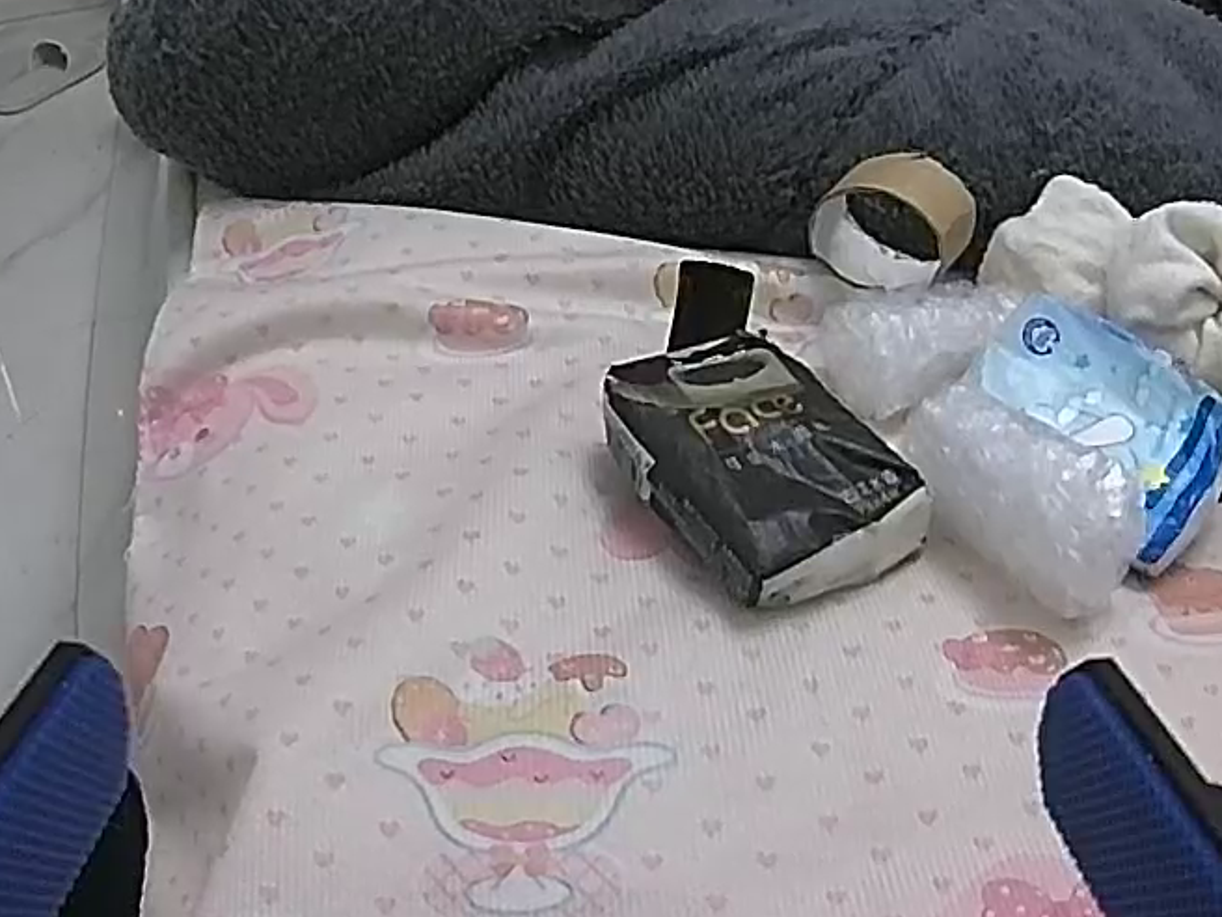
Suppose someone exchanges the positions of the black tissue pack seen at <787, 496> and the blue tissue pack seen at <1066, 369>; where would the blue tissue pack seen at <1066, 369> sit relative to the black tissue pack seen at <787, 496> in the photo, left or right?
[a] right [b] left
b

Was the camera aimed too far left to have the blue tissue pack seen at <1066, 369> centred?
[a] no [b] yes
b

